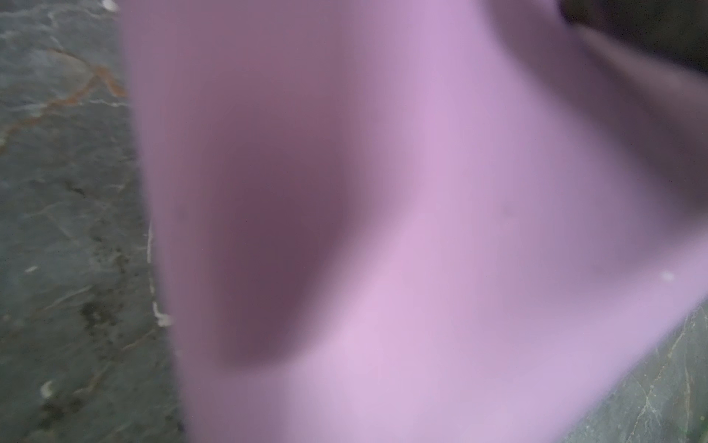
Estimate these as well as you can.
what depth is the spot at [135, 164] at approx. 7.7cm
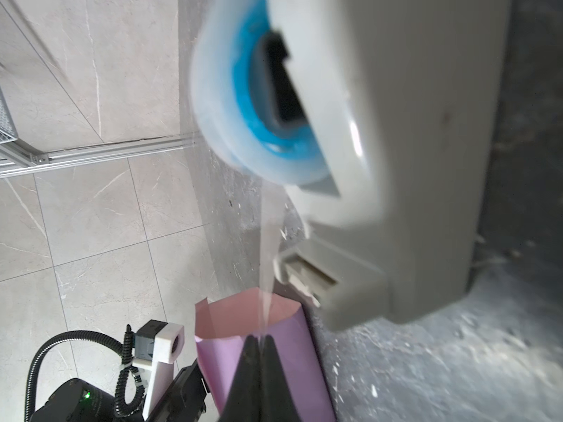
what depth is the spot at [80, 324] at approx. 62.7cm
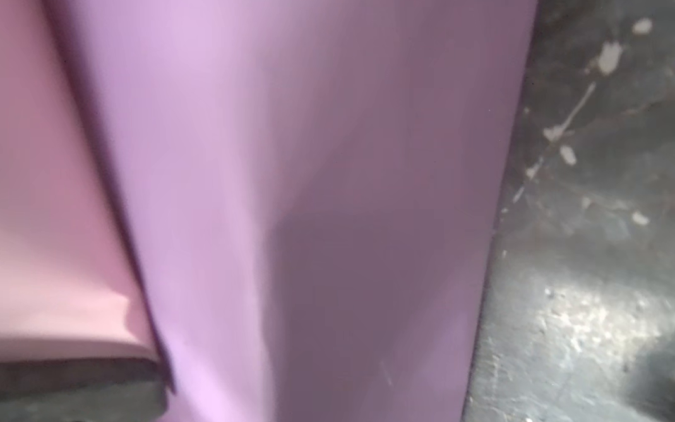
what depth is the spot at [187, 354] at approx. 9.0cm
